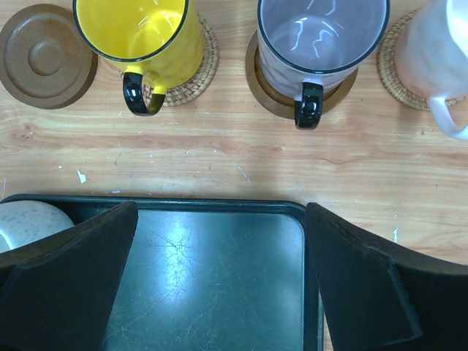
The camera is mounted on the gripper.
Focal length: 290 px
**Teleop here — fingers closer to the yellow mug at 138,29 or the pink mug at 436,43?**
the pink mug

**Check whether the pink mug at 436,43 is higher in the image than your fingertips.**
yes

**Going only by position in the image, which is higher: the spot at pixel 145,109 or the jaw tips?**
the spot at pixel 145,109

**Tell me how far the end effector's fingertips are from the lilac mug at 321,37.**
20.3 centimeters

